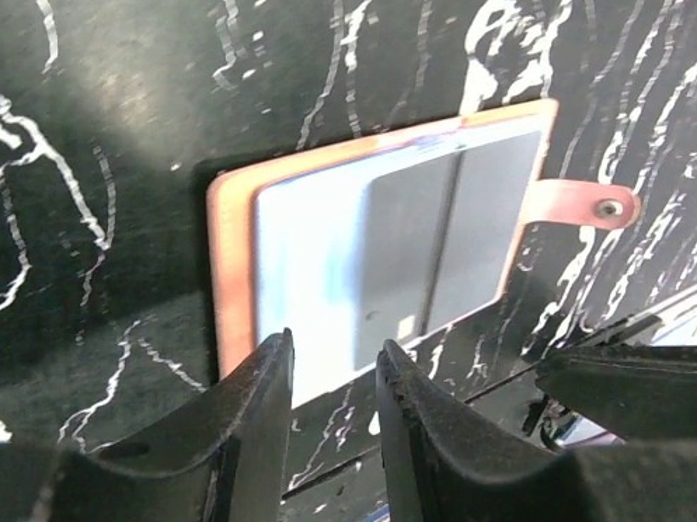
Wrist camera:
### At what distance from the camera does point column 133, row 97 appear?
Approximately 122mm.

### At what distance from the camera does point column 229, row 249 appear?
Approximately 152mm.

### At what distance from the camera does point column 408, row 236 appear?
Approximately 198mm.

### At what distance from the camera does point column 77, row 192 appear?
Approximately 124mm.

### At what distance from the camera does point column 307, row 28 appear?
Approximately 143mm.

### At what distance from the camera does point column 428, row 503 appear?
Approximately 62mm.

